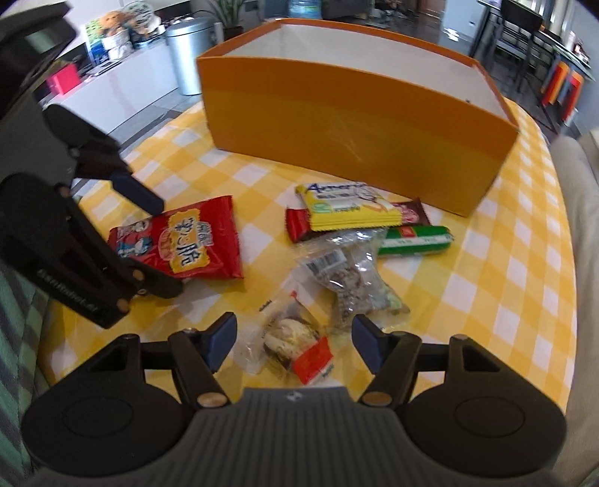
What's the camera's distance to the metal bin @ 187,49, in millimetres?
994 mm, roughly.
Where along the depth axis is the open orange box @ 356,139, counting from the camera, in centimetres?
The depth is 22.9 cm.
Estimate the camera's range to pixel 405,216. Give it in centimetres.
It's about 22.8 cm away.
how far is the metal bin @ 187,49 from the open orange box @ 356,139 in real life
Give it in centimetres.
My estimate is 128.7 cm.
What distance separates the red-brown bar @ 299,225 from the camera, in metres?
Approximately 0.225 m.
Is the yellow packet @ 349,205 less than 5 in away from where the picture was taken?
no
